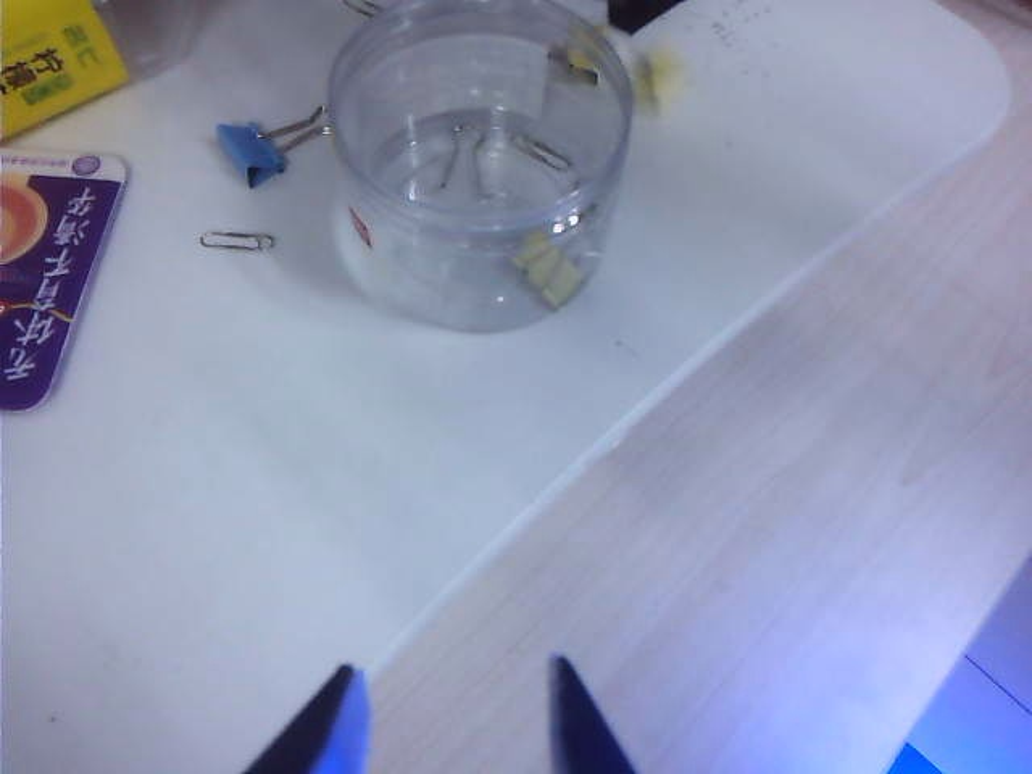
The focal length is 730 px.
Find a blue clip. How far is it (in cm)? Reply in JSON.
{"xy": [249, 152], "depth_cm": 29.2}
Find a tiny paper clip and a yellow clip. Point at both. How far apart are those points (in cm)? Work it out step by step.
Tiny paper clip: pixel (239, 242), depth ≈ 28.4 cm
Yellow clip: pixel (549, 268), depth ≈ 28.8 cm
Gap across the image ≈ 12.0 cm
Depth gap = 28.8 - 28.4 = 0.4 cm
Distance = √(gap across the image² + depth gap²) = √(12.0² + 0.4²) = 12.0 cm
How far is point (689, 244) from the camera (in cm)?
29.7
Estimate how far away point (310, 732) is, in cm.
8.1
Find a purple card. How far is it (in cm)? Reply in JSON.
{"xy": [49, 265], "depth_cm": 27.0}
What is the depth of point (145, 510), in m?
0.241
